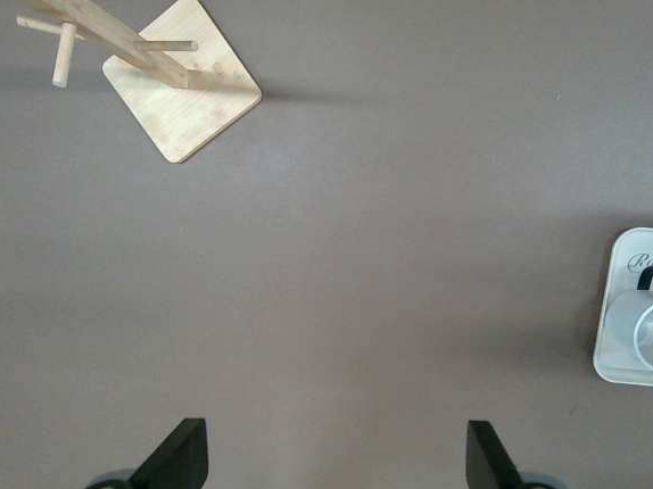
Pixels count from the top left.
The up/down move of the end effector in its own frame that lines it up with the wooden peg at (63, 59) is 0.231 metres up.
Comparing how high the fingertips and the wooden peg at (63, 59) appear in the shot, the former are lower.
